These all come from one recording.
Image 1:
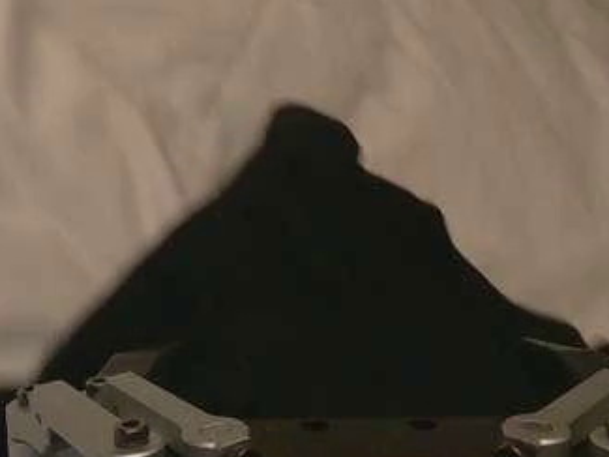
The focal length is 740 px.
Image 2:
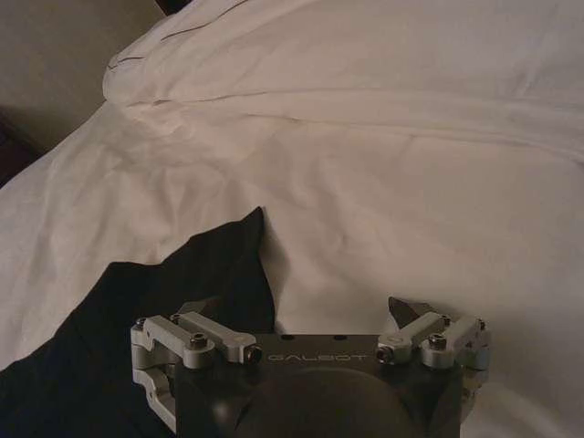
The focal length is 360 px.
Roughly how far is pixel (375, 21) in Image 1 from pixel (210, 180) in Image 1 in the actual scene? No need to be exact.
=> about 267 millimeters
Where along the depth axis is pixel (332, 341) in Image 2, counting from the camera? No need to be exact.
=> about 136 millimeters
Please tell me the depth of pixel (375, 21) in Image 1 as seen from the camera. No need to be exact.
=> about 536 millimeters
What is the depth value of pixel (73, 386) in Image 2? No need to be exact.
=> about 283 millimeters
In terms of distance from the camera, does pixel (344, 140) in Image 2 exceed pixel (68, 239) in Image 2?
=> nope
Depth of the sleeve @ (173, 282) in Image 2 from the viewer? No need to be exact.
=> about 312 millimeters
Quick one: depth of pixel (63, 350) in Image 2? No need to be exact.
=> about 304 millimeters
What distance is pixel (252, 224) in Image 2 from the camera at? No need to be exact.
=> about 305 millimeters
